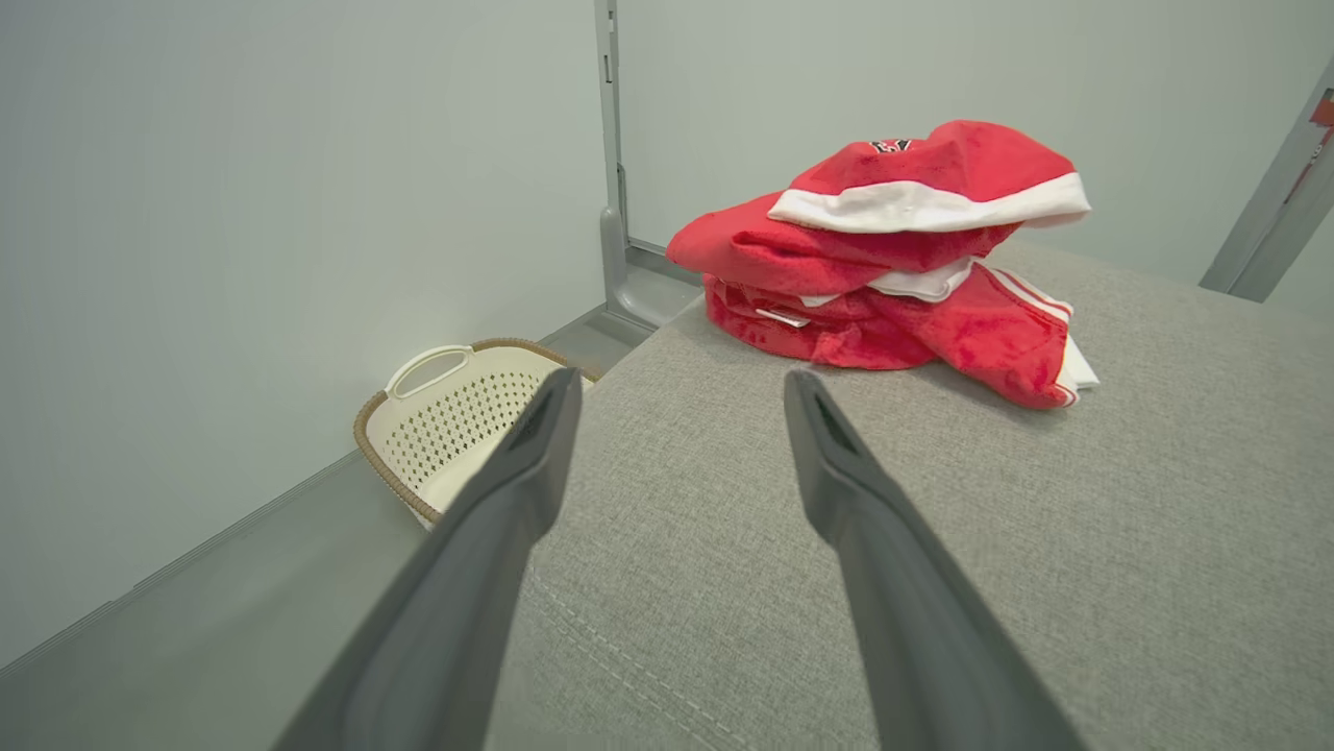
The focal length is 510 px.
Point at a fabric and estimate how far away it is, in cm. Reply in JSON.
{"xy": [970, 178], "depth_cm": 27.3}
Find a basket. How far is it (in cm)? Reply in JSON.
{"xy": [428, 431], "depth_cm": 66.8}
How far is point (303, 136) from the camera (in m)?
0.450
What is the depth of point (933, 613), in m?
0.061
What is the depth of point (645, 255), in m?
1.178
